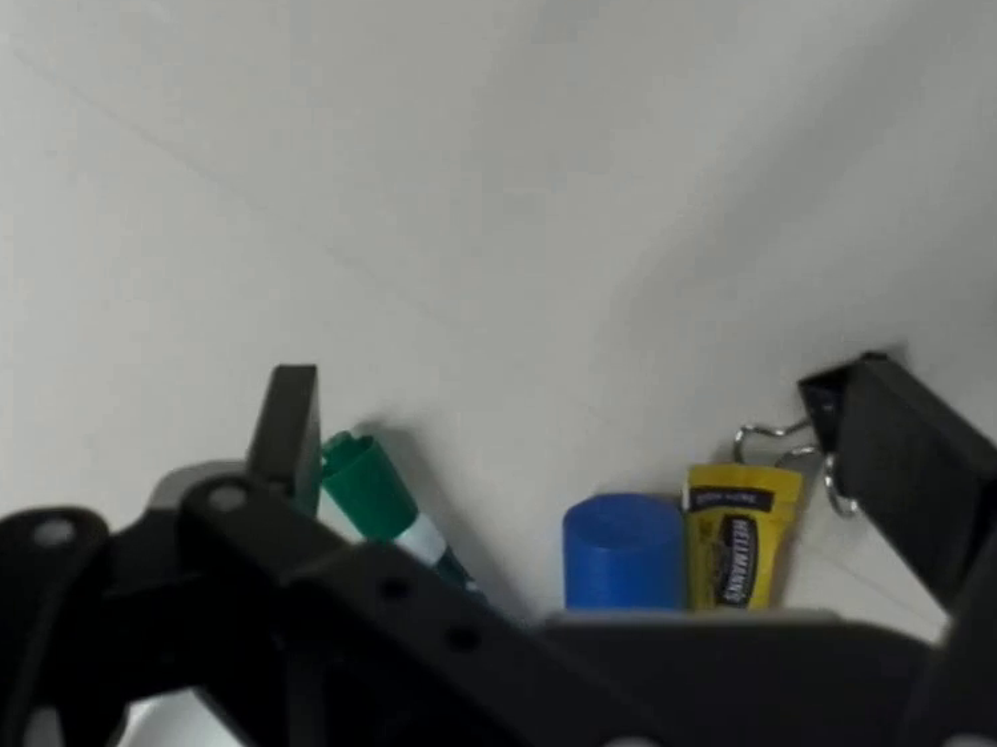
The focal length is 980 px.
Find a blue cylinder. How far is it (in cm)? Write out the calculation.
Pixel: (626, 553)
Edges: (563, 553), (683, 551)
Apparent size = sqrt((683 - 563)^2 + (553 - 551)^2) = 120 px
Physical size: about 2.8 cm
Depth = focal length * physical size / apparent size = 980 * 2.8 / 120 = 22.9 cm
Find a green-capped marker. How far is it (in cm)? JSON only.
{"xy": [370, 486], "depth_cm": 24.1}
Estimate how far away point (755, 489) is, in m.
0.236
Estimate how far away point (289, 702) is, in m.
0.099
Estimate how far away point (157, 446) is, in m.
0.260
